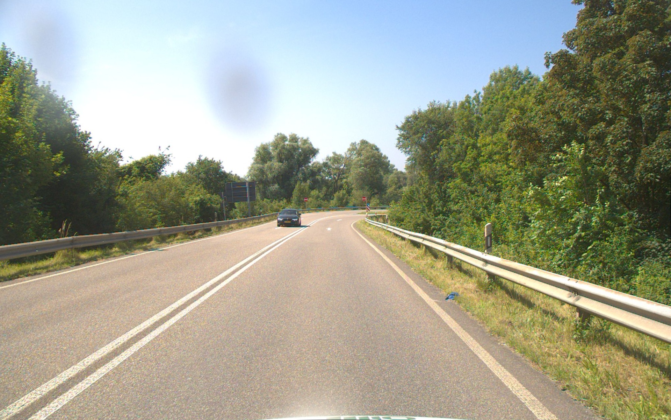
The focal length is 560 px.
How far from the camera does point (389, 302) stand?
936 centimetres

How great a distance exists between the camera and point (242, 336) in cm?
685

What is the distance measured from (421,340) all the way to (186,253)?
1348cm

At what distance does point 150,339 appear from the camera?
653 centimetres

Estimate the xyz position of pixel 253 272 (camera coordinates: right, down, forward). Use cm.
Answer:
(-209, 148, 1339)

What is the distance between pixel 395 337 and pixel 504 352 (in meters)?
1.26

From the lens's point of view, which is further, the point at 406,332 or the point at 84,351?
the point at 406,332

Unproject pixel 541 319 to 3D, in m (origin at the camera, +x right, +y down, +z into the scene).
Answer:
(2.54, 1.36, 7.17)

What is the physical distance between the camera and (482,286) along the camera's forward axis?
10585 millimetres

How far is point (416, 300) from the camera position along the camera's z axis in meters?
9.52

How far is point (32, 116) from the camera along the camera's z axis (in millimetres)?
21509

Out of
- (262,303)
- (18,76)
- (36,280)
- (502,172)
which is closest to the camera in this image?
(262,303)

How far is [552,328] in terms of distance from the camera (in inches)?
273

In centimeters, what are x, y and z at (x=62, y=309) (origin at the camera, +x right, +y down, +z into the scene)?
(-424, 148, 859)

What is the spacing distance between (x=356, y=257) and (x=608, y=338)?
458 inches

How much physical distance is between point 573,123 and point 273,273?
14.1 m

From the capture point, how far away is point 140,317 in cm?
790

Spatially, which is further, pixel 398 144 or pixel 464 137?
pixel 398 144

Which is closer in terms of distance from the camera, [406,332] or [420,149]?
[406,332]

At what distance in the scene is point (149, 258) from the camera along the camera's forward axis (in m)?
17.1

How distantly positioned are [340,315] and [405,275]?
17.0ft

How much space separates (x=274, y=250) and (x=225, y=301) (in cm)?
1074

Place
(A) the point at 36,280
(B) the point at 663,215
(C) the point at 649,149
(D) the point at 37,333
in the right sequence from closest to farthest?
(D) the point at 37,333 → (A) the point at 36,280 → (C) the point at 649,149 → (B) the point at 663,215
